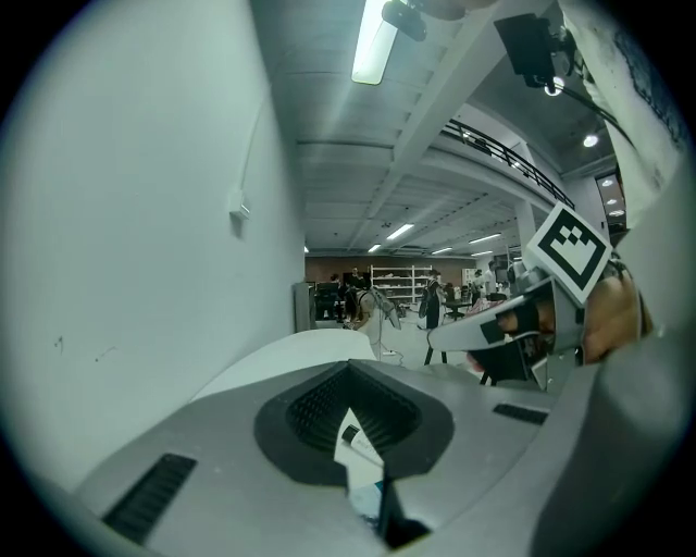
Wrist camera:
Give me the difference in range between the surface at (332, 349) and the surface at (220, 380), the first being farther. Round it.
My estimate is 1 foot.
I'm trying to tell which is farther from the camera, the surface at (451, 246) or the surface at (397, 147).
The more distant is the surface at (451, 246).
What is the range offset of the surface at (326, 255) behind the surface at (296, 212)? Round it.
The surface at (326, 255) sits 10 feet further back.
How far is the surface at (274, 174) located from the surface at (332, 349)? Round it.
I get 4 feet.
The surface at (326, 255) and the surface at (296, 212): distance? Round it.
Somewhere around 10 feet.
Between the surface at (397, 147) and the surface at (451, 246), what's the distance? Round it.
Just about 13 feet.
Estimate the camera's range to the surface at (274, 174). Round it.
The surface at (274, 174) sits about 3 feet away.
